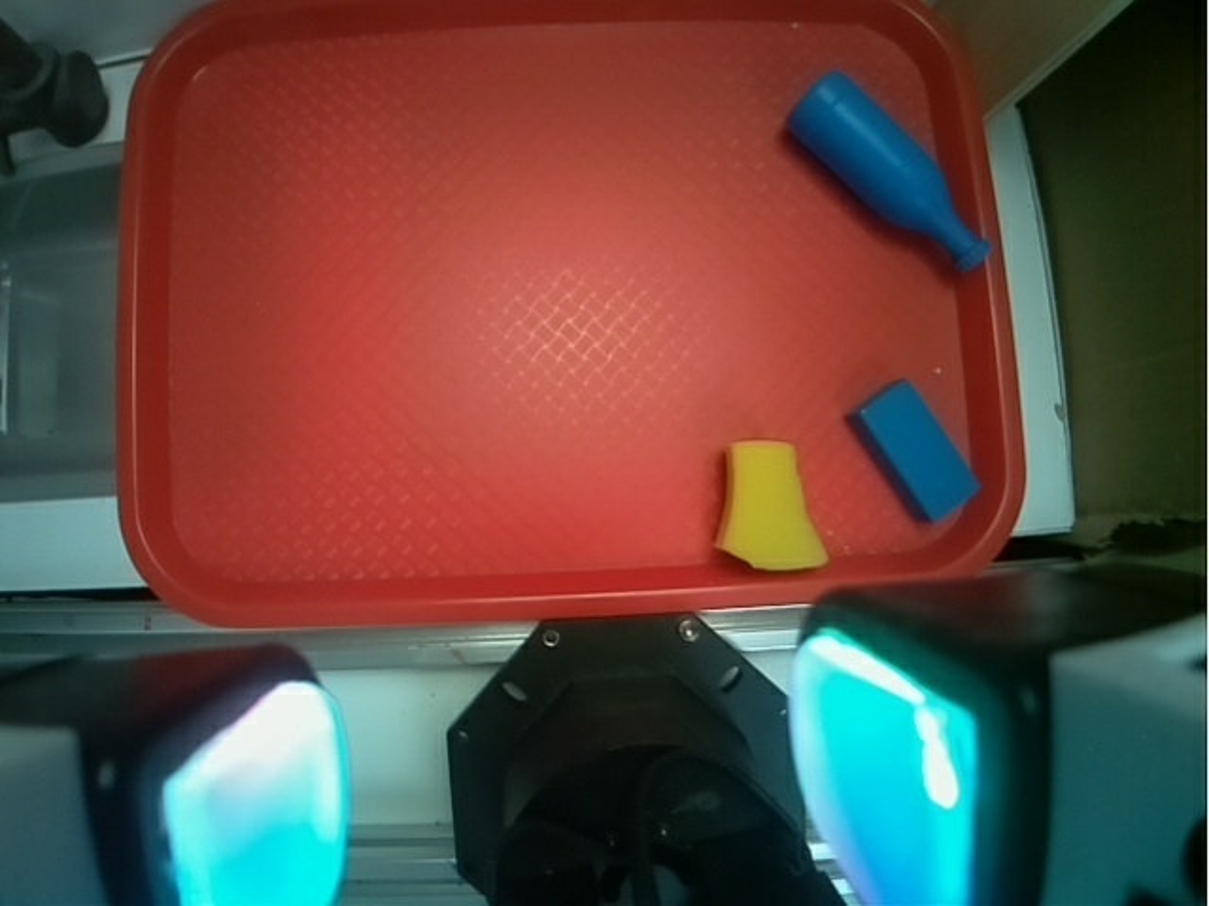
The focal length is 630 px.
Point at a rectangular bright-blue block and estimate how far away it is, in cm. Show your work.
Pixel: (896, 423)
Edge pixels: (877, 396), (954, 508)
Apparent span = √((954 - 877)² + (508 - 396)²) = 136 px
True span ≈ 6.2 cm
Depth = focal length × true span / apparent span = 630 × 6.2 / 136 = 28.7 cm
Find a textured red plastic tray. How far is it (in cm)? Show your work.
Pixel: (476, 268)
Edge pixels: (121, 312), (1007, 312)
Apparent span = 1007 - 121 = 886 px
True span ≈ 40.8 cm
Depth = focal length × true span / apparent span = 630 × 40.8 / 886 = 29.0 cm
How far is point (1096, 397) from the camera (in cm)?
28.1
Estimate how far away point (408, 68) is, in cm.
29.6
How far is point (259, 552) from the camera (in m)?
0.282
